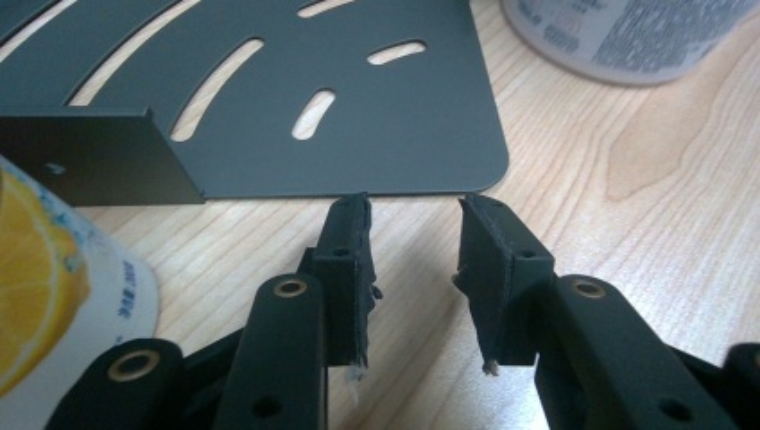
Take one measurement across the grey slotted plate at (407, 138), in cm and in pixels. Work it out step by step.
True size: about 14.5 cm
Edge pixels: (94, 102), (490, 93)
Size in pixels = sqrt((490 - 94)^2 + (102 - 93)^2) = 396 px
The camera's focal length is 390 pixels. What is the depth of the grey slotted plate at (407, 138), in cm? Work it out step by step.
Depth = focal length * true size / size in pixels = 390 * 14.5 / 396 = 14.3 cm
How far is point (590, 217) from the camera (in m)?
0.127
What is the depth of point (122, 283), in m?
0.092
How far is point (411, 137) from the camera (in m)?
0.137
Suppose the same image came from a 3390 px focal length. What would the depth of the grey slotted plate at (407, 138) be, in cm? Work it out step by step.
Depth = focal length * true size / size in pixels = 3390 * 14.5 / 396 = 124.1 cm
